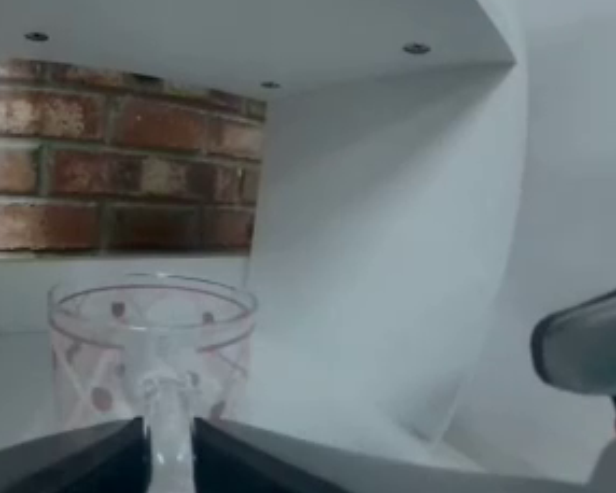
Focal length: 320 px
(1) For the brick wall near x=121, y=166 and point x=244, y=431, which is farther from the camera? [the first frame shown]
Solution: The brick wall near x=121, y=166 is more distant.
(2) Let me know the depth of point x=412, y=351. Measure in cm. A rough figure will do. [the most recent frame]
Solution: Its depth is about 23 cm.
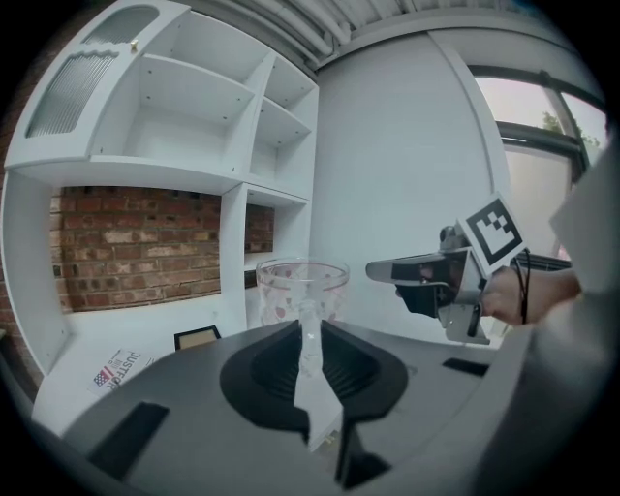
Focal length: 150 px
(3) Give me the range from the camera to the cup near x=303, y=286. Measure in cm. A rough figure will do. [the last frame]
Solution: Depth: 11 cm.
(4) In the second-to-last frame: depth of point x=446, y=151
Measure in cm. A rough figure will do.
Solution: I'd say 21 cm.
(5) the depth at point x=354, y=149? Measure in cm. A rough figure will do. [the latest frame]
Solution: It's 81 cm away.
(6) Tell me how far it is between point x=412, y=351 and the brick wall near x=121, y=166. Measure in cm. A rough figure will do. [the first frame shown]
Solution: Looks like 32 cm.
